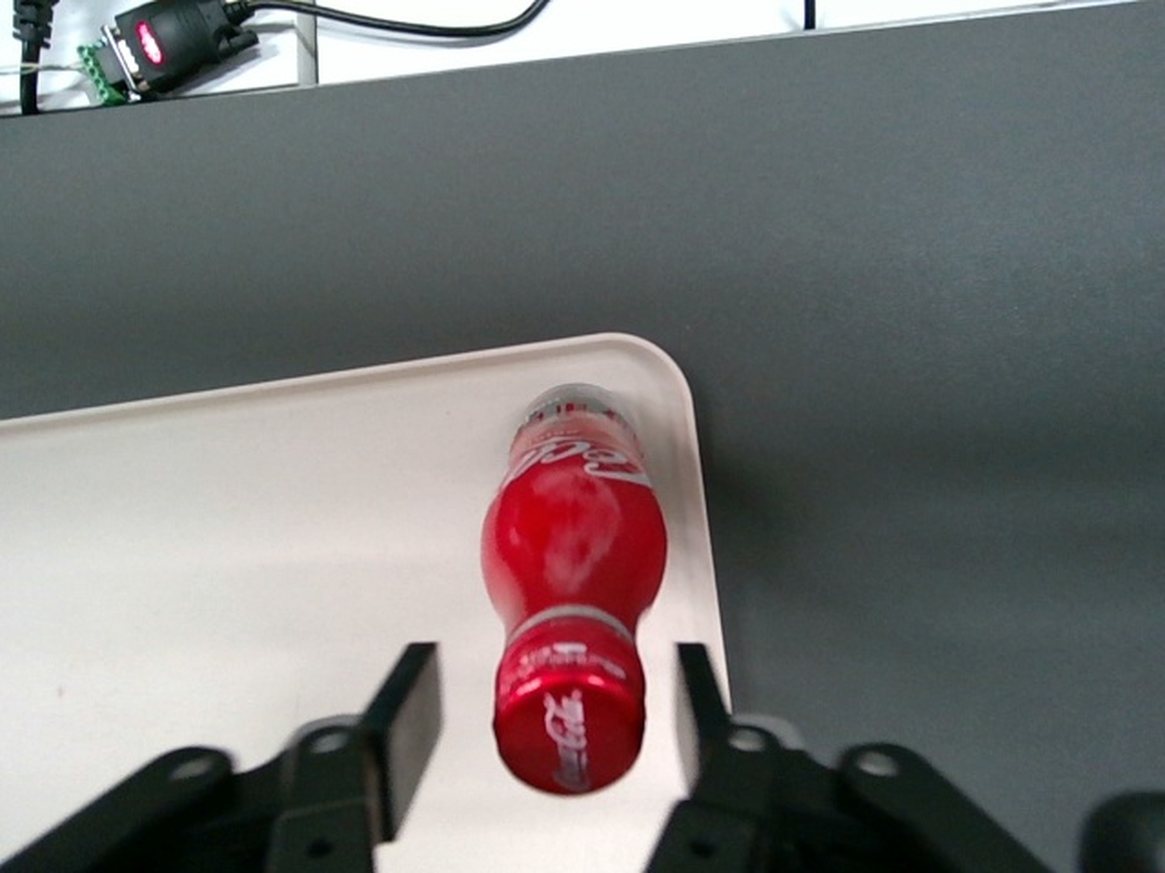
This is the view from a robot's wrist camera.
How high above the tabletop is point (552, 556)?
about 137 millimeters

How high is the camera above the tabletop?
about 304 millimeters

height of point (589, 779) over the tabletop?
about 167 millimeters

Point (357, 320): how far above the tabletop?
about 0 millimeters

